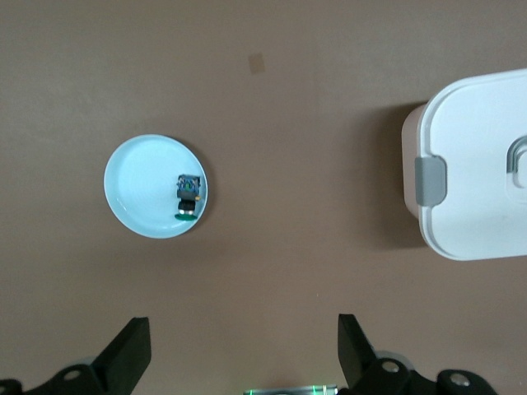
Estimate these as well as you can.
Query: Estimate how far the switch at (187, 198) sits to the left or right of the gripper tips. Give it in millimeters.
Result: 125 mm left
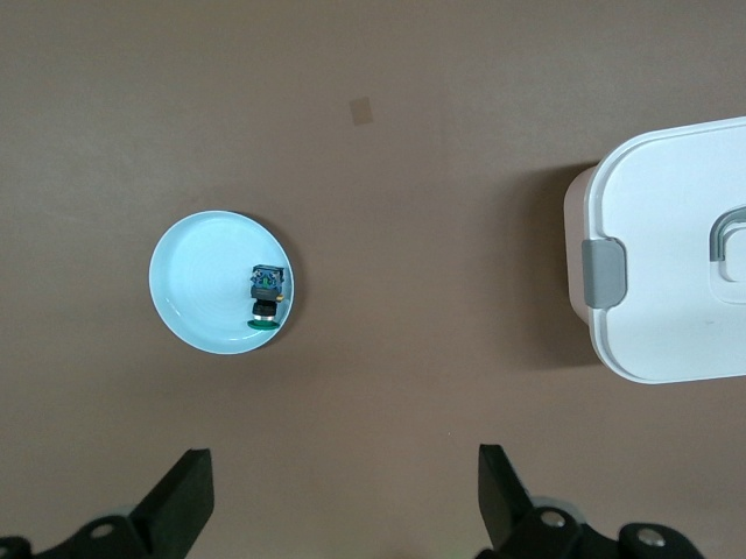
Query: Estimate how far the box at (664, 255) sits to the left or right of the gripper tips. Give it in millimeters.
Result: 271 mm right
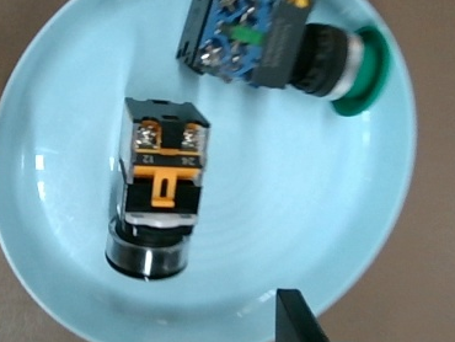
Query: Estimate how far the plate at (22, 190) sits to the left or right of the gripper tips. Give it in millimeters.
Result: 50 mm left
